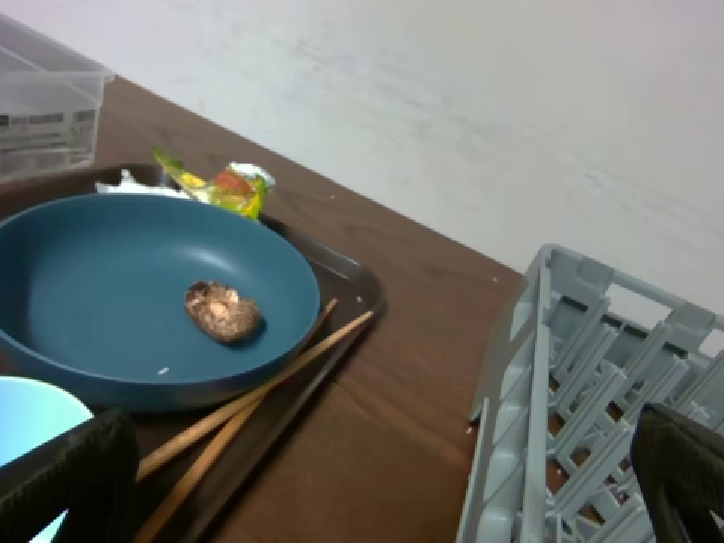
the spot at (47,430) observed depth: 7.3 inches
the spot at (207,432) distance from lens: 10.9 inches
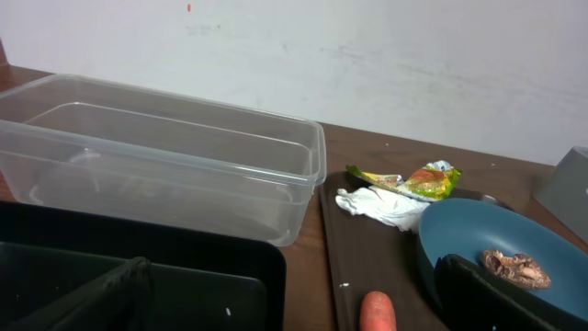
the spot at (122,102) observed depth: 14.6 inches
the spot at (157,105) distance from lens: 14.7 inches
